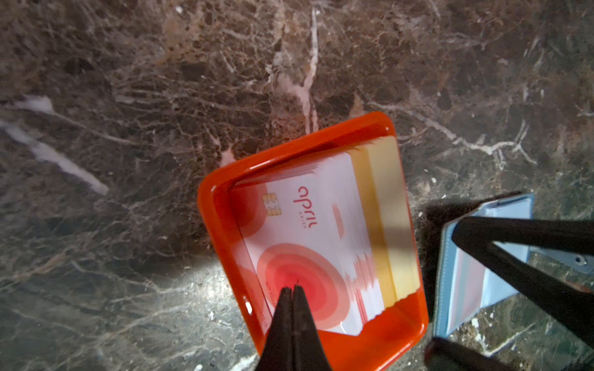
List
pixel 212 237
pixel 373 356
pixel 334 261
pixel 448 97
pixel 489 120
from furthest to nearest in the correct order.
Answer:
pixel 489 120 > pixel 448 97 > pixel 373 356 > pixel 334 261 > pixel 212 237

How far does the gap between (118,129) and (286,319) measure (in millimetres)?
108

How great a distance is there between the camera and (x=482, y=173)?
19.7 cm

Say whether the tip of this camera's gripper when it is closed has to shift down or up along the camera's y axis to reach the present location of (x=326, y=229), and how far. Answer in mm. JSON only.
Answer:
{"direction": "up", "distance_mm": 29}

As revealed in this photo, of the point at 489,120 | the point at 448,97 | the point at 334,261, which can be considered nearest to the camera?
the point at 334,261

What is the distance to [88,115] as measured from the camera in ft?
0.31

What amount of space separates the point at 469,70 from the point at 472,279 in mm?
171

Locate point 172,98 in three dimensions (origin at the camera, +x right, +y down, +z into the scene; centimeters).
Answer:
(-6.0, -3.8, 10.5)

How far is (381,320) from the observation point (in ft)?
0.44

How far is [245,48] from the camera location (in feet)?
0.37

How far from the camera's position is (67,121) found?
0.303 ft

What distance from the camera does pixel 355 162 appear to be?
0.318ft

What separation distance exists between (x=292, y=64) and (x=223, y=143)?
6.0cm

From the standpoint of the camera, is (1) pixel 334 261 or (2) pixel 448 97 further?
(2) pixel 448 97

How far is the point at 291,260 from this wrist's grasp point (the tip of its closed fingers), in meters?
0.02

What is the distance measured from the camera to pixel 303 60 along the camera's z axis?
12.6cm

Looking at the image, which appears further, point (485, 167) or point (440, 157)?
point (485, 167)

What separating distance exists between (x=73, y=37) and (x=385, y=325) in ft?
0.71

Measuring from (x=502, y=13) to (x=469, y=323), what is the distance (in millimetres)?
279

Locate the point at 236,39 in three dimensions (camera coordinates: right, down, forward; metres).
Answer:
(-0.029, -0.070, 0.112)

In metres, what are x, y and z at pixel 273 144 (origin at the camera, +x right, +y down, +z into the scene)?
(-0.011, -0.019, 0.125)

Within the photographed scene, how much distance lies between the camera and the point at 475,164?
7.54 inches

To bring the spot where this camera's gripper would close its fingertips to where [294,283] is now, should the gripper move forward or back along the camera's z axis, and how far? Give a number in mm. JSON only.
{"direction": "forward", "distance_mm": 21}

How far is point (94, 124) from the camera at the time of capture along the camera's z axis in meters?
0.10

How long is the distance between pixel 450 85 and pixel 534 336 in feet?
1.10

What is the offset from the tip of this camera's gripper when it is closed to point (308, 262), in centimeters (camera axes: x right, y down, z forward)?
(1.0, -1.0, 1.3)
